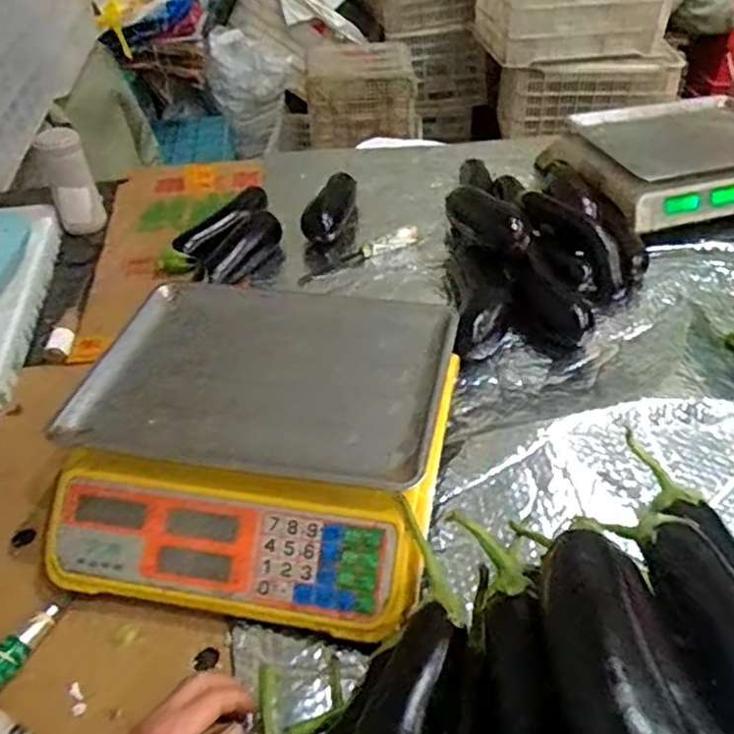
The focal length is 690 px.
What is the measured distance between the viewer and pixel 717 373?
790 millimetres

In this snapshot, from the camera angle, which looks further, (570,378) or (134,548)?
(570,378)

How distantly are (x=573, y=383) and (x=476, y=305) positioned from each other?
156 mm

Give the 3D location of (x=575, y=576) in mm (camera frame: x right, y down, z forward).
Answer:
(138, 138, 453)

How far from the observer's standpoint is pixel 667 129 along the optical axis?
45.60 inches

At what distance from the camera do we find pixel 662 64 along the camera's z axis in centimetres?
240.7

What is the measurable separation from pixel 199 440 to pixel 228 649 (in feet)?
0.586

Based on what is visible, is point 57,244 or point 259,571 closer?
point 259,571

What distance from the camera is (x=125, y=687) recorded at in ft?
1.906

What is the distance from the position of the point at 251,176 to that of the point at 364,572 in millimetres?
946

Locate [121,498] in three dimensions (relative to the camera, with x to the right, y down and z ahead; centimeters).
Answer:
(-21.9, 11.8, 63.1)

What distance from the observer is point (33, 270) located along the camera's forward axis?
102.2cm

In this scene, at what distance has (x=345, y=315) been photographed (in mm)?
711

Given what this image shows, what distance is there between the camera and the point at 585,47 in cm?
245.8

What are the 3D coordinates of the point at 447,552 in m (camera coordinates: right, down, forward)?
(0.077, 0.175, 0.649)

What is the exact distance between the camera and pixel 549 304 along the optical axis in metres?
0.854

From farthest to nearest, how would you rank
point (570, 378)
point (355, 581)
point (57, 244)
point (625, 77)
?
point (625, 77), point (57, 244), point (570, 378), point (355, 581)

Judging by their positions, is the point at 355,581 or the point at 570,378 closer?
the point at 355,581

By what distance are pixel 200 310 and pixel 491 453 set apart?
0.349 meters

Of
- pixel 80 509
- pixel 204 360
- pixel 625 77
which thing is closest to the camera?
pixel 80 509

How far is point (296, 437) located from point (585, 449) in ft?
0.977

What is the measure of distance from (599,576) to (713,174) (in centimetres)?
81.3

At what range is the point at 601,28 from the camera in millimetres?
2420
